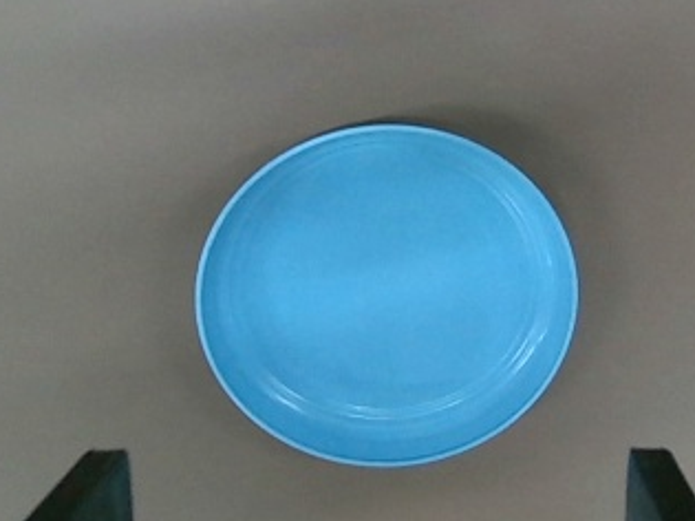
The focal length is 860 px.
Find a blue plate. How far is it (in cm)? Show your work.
Position in the image: (387, 274)
Opposite edges: (197, 294), (576, 294)
Size in pixels = 576 − 197 = 379 px
True size ≈ 19.7 cm
Distance from the camera = focal length × true size ÷ size in pixels = 860 × 19.7 ÷ 379 = 44.7 cm
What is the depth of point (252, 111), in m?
0.433
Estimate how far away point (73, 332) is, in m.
0.462
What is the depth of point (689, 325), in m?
0.488
